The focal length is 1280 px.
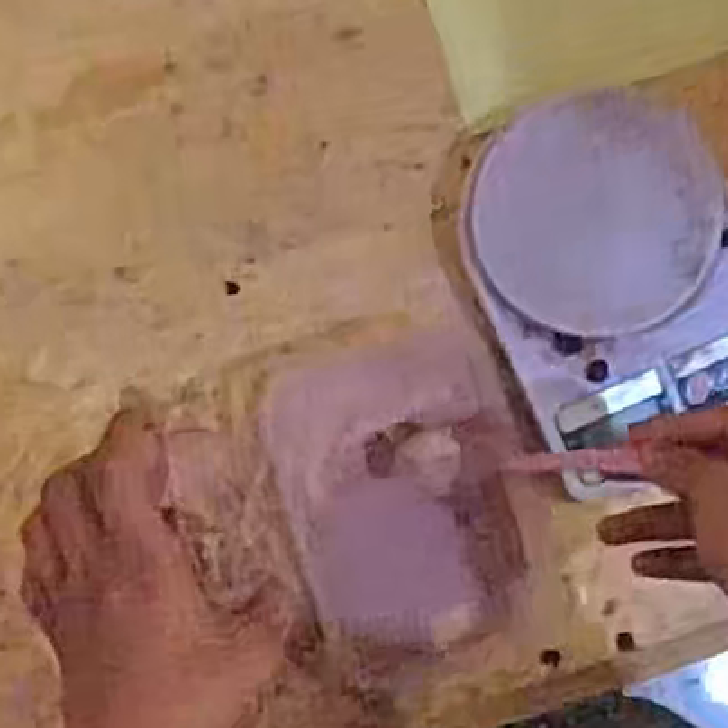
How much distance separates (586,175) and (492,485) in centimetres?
16.6

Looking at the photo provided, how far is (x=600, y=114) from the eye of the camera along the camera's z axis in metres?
0.679

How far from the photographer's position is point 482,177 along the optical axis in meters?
0.682

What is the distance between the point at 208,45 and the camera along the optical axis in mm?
736

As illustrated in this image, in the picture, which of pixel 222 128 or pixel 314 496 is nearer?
pixel 314 496

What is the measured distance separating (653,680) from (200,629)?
301 millimetres

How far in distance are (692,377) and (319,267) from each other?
8.12 inches

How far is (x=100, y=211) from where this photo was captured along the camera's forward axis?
2.334 ft

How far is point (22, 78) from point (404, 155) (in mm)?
217

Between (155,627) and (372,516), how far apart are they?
213 mm

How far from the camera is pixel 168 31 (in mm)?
738

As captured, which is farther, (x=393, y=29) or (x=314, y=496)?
(x=393, y=29)

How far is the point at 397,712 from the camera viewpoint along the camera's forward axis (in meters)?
0.664

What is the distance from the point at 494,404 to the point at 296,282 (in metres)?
0.128

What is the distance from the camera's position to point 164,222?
71.1 centimetres

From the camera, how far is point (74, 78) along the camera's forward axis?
730 mm

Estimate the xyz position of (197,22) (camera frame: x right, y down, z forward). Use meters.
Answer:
(-0.094, -0.189, 0.738)

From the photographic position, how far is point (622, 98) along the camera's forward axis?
2.222 feet

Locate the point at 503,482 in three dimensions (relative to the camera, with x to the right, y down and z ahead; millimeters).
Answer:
(74, 63, 675)

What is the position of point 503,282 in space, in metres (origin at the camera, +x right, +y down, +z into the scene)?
(0.072, -0.042, 0.678)
